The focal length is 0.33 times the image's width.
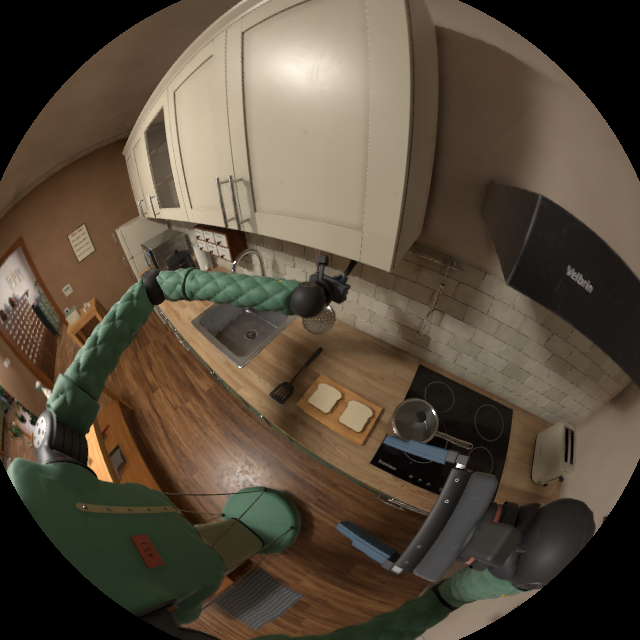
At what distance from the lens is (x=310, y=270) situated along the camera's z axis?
3.332 feet

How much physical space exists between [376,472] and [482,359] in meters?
0.62

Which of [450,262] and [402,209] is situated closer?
[402,209]

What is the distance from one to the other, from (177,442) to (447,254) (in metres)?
2.27

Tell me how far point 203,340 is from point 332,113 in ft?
3.70

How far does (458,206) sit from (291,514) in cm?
172.0

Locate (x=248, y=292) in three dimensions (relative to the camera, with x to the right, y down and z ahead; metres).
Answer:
(-0.169, -0.065, 0.474)

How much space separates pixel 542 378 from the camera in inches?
20.11

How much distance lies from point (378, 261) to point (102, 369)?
0.68 meters

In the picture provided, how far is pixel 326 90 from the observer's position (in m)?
0.22

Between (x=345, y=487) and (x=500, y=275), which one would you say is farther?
(x=345, y=487)

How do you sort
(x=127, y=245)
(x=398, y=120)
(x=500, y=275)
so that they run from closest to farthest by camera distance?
(x=398, y=120), (x=500, y=275), (x=127, y=245)

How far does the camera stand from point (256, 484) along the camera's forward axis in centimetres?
118.6

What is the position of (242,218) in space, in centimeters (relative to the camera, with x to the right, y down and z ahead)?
(-24.1, -31.6, 57.2)

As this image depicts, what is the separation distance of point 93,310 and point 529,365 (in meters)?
3.79

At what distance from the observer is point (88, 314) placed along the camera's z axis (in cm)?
143.9

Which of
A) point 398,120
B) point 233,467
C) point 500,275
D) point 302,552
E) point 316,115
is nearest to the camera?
point 398,120

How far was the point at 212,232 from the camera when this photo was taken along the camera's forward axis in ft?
3.62

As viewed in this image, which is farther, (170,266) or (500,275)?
(170,266)

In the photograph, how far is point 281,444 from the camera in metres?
1.44

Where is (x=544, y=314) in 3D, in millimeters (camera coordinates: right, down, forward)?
(771, -19, 423)

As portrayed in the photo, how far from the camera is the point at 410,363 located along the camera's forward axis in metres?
0.91

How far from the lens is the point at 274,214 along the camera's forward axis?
1.623ft
